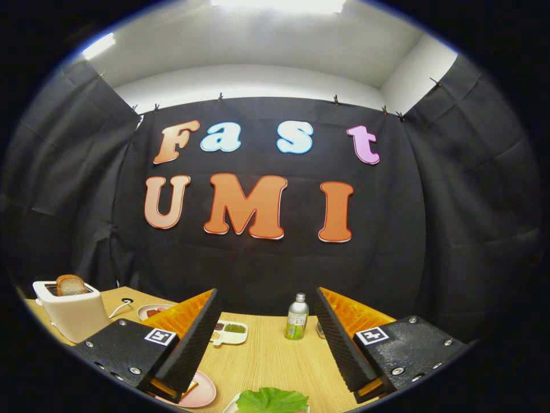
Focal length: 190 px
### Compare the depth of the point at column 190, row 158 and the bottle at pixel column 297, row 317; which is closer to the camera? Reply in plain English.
the bottle at pixel column 297, row 317

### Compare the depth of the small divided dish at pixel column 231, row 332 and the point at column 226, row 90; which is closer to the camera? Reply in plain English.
the small divided dish at pixel column 231, row 332

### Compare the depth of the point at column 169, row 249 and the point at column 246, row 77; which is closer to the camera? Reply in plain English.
the point at column 169, row 249

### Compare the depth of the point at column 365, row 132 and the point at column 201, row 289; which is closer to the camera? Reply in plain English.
the point at column 201, row 289

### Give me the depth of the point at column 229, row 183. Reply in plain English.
Estimated at 871 mm.

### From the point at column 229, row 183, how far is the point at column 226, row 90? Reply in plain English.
Roughly 1149 mm in a straight line.

